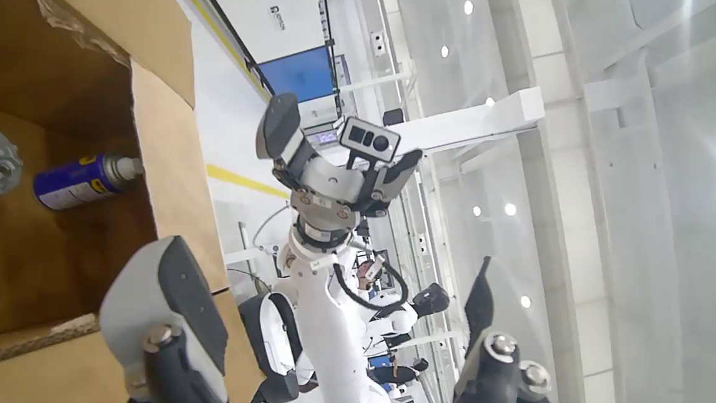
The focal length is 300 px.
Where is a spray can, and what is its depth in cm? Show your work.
Location: (79, 180)
Endpoints: (81, 159), (95, 201)
Size in pixels = √((95 - 81)² + (201 - 159)²) = 44 px
Actual size ≈ 4.4 cm
Depth = focal length × actual size / size in pixels = 300 × 4.4 / 44 = 30.0 cm
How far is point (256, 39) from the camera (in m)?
3.301
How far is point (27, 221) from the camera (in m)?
0.288
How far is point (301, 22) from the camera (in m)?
3.136
